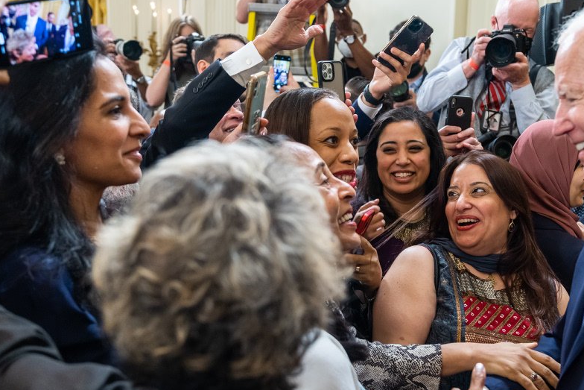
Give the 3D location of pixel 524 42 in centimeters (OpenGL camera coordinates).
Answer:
(103, 68, -310)

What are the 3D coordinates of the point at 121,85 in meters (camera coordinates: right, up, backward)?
(-0.35, 0.23, -1.48)

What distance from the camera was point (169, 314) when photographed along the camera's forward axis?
0.72 meters

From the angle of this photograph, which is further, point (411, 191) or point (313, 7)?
point (411, 191)

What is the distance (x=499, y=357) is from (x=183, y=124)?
1.01 metres

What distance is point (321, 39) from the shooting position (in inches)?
174

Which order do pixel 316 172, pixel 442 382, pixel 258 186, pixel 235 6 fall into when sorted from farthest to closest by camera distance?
pixel 235 6
pixel 442 382
pixel 316 172
pixel 258 186

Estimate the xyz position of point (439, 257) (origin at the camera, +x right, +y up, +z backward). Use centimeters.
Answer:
(43, -18, -204)

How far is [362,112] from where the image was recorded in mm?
2944

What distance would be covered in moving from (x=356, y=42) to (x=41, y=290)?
3.27m

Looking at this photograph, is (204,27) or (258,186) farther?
(204,27)

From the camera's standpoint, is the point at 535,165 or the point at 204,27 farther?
the point at 204,27

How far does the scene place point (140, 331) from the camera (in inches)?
29.1

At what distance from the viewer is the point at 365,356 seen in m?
1.61

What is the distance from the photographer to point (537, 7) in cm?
326

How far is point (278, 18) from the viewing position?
2.04m

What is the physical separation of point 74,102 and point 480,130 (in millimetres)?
2397

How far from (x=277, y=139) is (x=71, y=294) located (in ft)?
2.25

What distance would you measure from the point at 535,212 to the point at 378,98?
2.83 feet

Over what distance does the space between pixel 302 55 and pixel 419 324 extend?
297cm

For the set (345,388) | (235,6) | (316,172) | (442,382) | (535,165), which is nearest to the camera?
(345,388)

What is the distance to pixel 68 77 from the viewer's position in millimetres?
1380

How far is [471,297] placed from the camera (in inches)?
78.2
